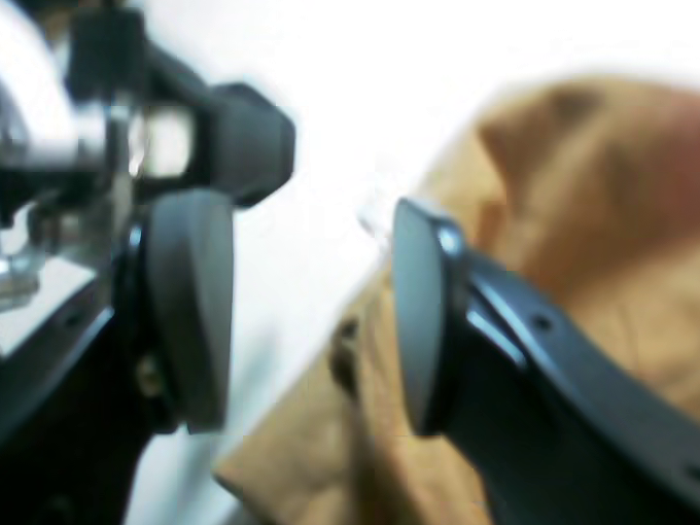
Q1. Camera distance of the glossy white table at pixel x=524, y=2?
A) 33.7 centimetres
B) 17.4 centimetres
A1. A) 33.7 centimetres

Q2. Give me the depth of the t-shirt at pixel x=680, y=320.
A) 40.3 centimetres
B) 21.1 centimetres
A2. B) 21.1 centimetres

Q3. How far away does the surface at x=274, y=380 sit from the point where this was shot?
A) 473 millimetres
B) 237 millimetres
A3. B) 237 millimetres

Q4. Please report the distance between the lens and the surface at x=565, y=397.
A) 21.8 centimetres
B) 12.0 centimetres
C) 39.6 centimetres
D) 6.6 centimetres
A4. D) 6.6 centimetres

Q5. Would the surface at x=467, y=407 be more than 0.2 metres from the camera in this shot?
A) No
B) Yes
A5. A) No

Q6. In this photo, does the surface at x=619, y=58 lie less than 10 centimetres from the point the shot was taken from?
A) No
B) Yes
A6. A) No

